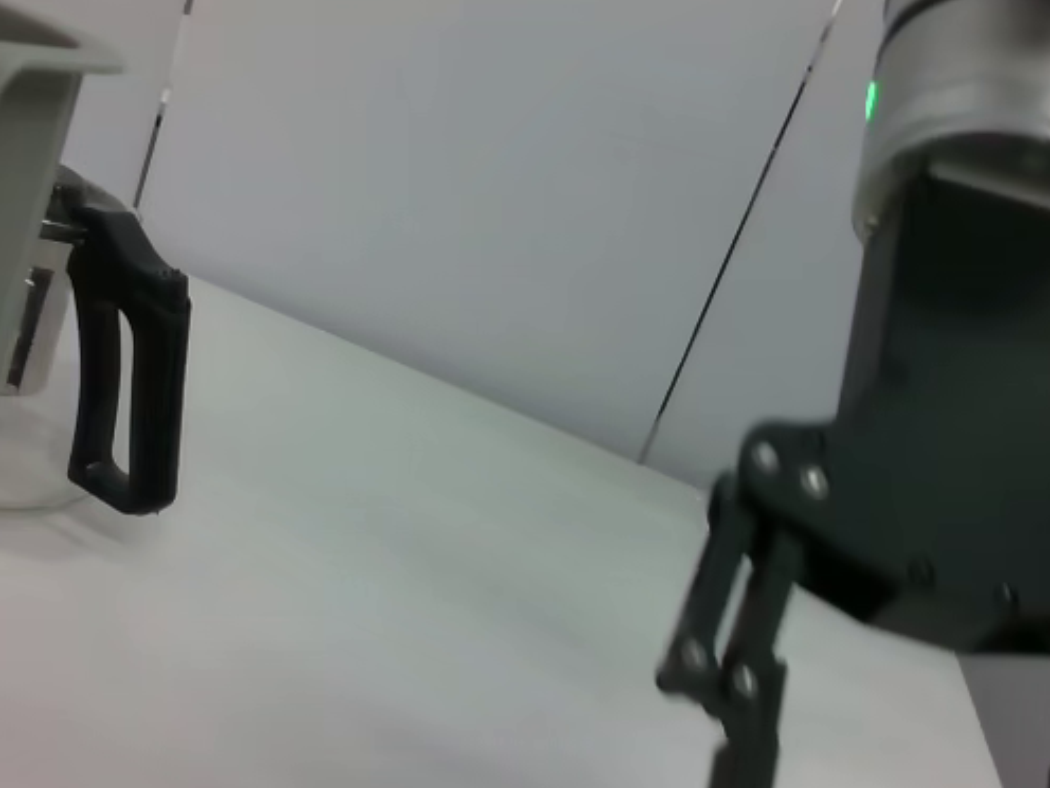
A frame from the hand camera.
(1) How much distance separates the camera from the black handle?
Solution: roughly 44.8 cm
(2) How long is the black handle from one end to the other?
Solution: roughly 10.7 cm
